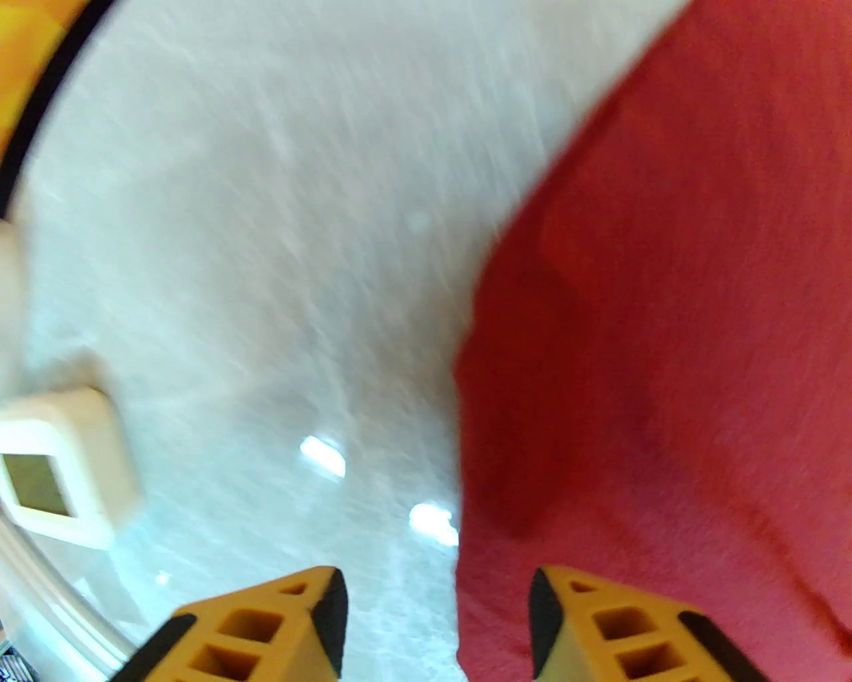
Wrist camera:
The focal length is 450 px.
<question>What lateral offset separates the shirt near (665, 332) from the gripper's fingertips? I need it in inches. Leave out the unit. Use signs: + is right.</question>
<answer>+3</answer>
